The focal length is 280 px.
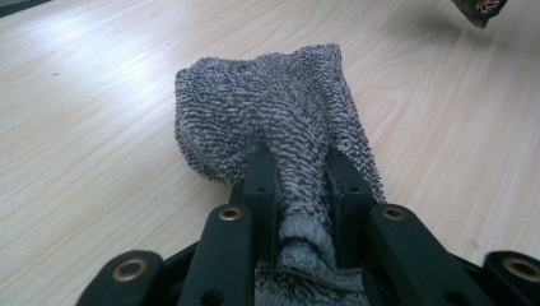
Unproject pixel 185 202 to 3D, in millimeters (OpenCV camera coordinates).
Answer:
(-51, 29, 166)

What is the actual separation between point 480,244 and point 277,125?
5.82 inches

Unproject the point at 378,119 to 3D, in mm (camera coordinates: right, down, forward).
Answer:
(83, -26, 210)

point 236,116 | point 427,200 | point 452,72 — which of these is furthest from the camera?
point 452,72

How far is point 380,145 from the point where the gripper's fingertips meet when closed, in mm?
106

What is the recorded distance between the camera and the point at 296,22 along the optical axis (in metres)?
0.291

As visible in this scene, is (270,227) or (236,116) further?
(236,116)

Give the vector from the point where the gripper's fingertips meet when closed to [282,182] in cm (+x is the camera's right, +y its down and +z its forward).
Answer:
(-0.6, 0.1, -3.6)

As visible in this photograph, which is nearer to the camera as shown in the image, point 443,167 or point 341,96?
point 341,96

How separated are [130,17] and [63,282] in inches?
10.33

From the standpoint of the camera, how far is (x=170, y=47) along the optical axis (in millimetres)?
259

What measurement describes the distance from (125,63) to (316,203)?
0.240 m

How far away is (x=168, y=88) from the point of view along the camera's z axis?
0.738 ft

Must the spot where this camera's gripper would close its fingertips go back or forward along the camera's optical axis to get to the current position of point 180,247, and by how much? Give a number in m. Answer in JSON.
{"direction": "forward", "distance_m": 0.036}

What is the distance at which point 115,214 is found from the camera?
0.160 m

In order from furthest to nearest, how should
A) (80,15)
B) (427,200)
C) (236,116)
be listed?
(80,15) > (427,200) > (236,116)

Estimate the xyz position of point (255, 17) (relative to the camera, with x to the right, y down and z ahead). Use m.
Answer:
(-0.016, -0.146, 0.295)

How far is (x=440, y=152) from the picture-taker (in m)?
0.193

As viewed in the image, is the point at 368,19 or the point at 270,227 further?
the point at 368,19

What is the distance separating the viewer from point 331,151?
0.088m

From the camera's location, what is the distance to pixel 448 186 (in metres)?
0.176

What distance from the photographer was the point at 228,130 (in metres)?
0.092

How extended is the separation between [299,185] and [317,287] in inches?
1.19

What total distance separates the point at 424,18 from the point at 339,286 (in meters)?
0.329

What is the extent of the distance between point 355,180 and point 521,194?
0.562 feet

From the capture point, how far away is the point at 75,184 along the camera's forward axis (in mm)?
171

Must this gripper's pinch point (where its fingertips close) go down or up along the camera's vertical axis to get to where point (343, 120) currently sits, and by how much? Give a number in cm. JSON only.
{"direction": "up", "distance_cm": 1.9}
